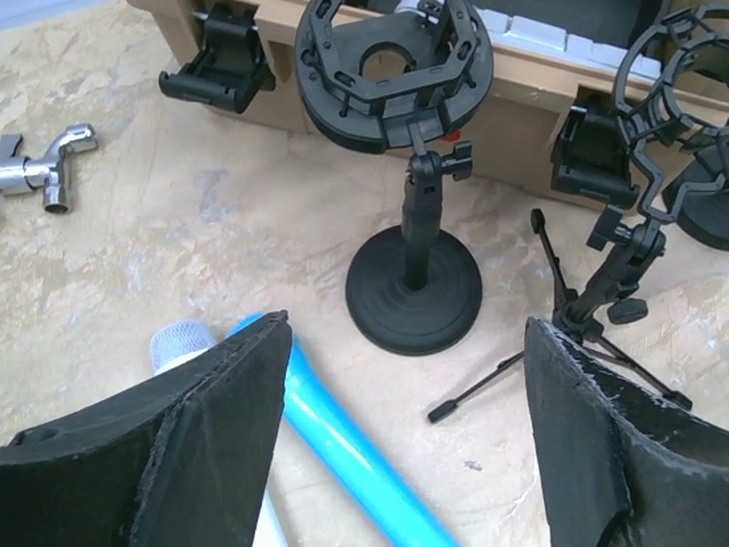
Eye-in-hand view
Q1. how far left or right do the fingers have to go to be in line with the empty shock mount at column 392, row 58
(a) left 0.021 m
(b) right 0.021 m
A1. a

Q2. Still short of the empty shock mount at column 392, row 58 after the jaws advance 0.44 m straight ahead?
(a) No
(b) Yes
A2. a

